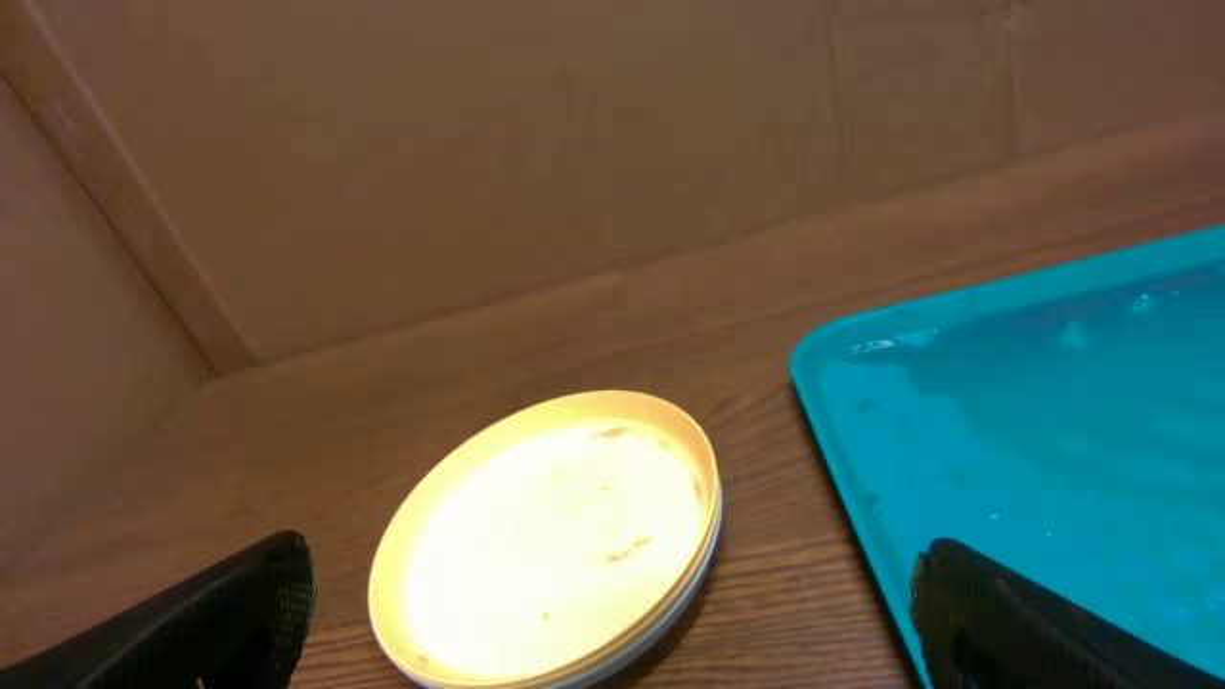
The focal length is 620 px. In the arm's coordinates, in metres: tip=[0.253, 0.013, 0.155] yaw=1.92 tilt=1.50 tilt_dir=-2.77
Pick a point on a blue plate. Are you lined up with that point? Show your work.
Blue plate: at (1015, 399)
Where the gripper would land if it went straight down: below the image
Gap right in the image ≈ 0.169 m
Gap up in the image ≈ 0.198 m
Image right, in the arm's axes = (cos(yaw), sin(yaw)) = (cos(1.92), sin(1.92)) = (-0.342, 0.940)
Image up, in the arm's axes = (-sin(yaw), cos(yaw)) = (-0.940, -0.342)
Move = gap right * image right + gap up * image up = 0.169 * (-0.342, 0.940) + 0.198 * (-0.940, -0.342) = (-0.244, 0.091) m
Target = tip + move = (0.253, 0.013) + (-0.244, 0.091) = (0.009, 0.104) m
Distance to move = sqrt((-0.244)^2 + 0.091^2) = 0.260 m
Lined up (within 0.02 m)? 0.260 >= 0.02, so no
